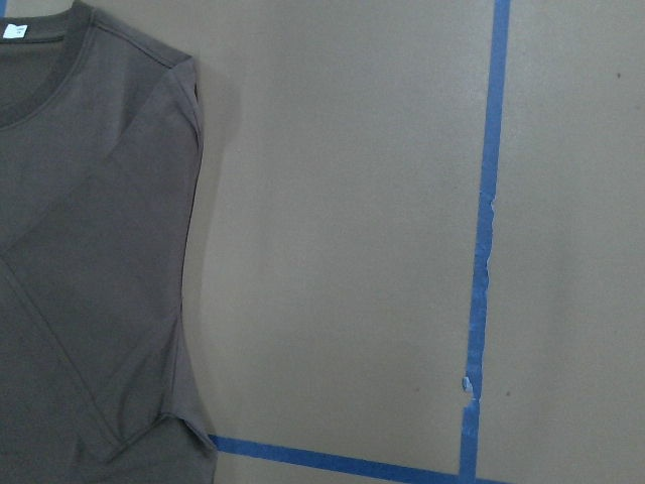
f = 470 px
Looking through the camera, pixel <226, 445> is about 31.1 cm away.
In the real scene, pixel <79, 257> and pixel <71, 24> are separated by 18.8 cm, point to point.
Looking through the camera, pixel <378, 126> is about 32.4 cm away.
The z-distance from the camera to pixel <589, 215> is 29.4 cm.
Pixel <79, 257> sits 34.2 cm from the camera.
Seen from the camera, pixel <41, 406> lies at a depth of 32.9 cm.
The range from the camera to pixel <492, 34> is 31.9 cm.
